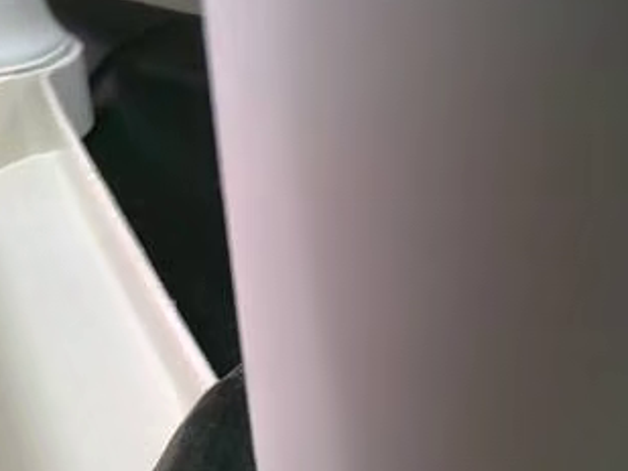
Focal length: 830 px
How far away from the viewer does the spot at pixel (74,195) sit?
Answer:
339 mm
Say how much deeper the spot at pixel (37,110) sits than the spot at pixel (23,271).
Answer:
61 mm
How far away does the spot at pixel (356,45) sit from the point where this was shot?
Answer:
46 mm
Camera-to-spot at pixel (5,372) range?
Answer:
261 mm
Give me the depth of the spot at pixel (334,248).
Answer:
51 mm
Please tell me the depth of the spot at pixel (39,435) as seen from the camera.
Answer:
238 mm
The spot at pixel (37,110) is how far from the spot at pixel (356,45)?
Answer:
340 mm
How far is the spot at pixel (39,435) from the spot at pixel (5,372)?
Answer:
31 mm
